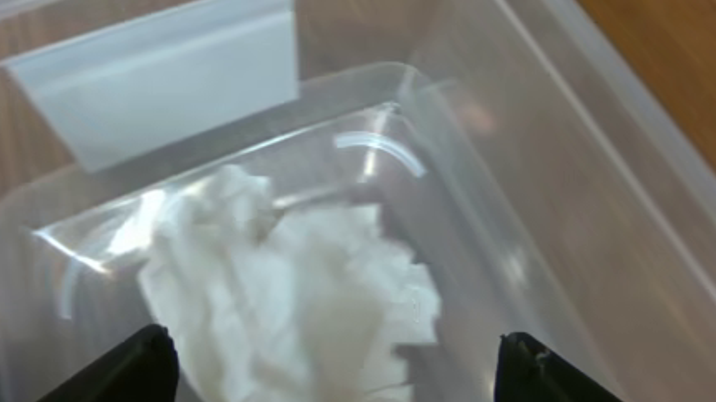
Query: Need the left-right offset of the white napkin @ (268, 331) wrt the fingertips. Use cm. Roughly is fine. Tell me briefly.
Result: About 2 centimetres to the left.
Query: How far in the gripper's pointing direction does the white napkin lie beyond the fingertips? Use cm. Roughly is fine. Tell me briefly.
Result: About 6 centimetres along the axis.
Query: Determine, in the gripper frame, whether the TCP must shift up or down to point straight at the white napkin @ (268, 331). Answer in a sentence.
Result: Go down.
